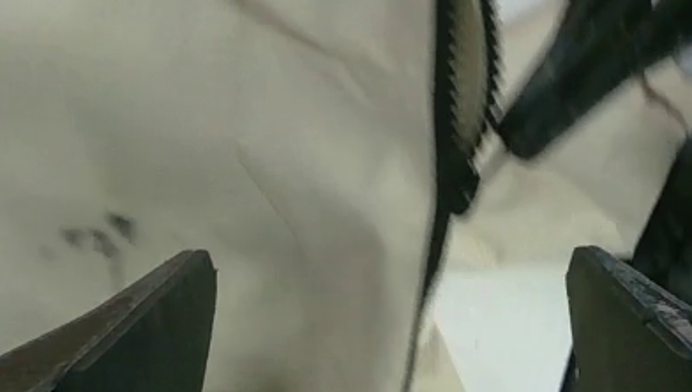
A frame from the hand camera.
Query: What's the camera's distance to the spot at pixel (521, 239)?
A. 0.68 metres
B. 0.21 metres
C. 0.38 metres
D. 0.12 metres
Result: C
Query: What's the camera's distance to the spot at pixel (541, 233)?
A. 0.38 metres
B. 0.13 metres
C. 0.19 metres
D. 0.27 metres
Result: A
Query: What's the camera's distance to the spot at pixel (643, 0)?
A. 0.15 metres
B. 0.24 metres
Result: A
